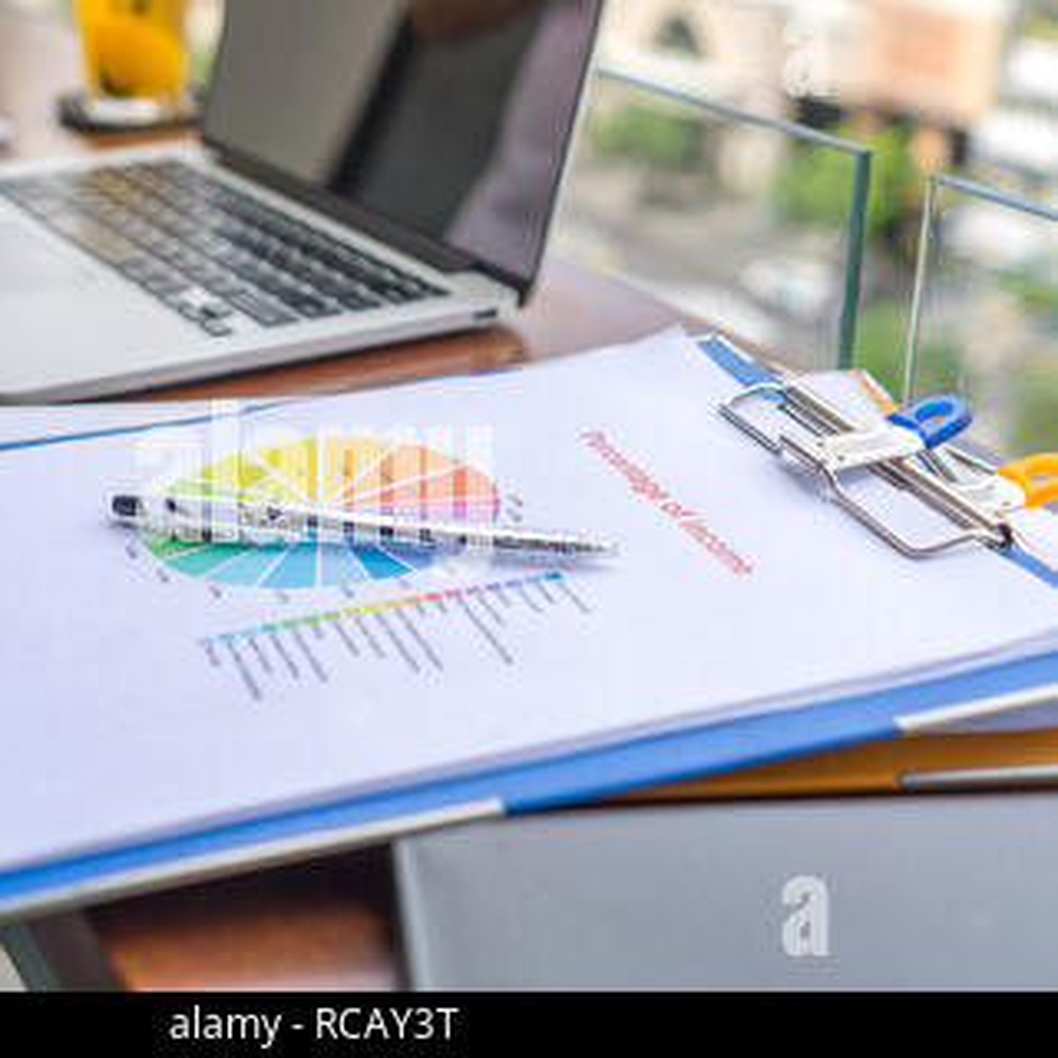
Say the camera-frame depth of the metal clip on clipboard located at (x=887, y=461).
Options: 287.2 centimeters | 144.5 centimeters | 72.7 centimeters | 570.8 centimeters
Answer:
72.7 centimeters
